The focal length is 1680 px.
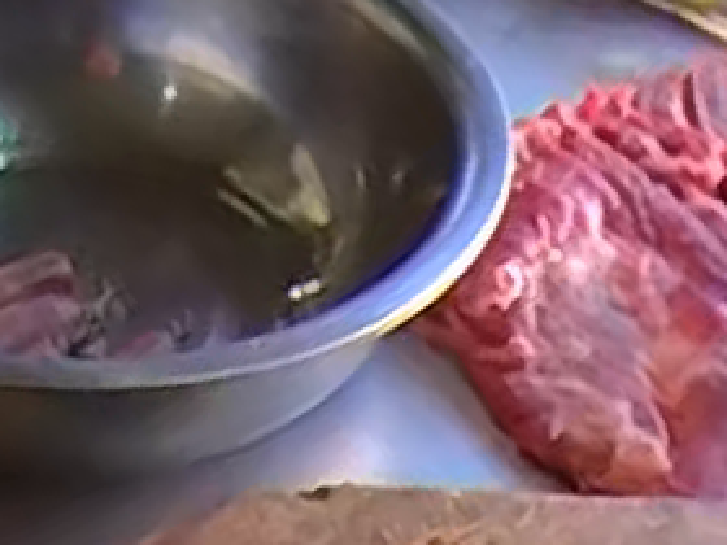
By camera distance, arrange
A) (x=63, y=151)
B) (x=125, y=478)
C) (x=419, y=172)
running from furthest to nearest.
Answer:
(x=63, y=151)
(x=419, y=172)
(x=125, y=478)

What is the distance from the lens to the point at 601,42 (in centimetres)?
109.0

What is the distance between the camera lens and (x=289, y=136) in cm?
78.1

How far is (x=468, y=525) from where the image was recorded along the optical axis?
59.5 centimetres

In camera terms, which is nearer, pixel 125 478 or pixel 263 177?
pixel 125 478

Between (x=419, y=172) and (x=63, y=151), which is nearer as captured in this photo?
(x=419, y=172)

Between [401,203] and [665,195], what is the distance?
0.152 meters

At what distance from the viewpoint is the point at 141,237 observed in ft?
2.789

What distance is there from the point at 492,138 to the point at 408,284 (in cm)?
10.4

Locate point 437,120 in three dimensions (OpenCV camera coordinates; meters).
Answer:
(0.032, -0.067, 0.759)

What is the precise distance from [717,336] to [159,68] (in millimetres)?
298

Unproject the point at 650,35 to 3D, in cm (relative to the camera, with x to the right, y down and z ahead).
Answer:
(18.2, -15.1, 110.7)

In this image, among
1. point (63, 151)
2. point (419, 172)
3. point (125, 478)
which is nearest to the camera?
point (125, 478)

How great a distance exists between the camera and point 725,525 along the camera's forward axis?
0.617 meters

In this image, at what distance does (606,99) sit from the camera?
2.983ft

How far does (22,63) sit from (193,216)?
114 mm

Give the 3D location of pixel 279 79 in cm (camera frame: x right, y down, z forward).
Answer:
(-4.0, -9.1, 79.4)

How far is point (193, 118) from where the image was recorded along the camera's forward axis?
84.4cm

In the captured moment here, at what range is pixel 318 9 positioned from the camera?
30.63 inches

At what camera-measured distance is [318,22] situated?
78.0cm

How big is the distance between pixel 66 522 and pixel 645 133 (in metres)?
0.373

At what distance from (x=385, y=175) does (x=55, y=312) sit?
0.164 meters
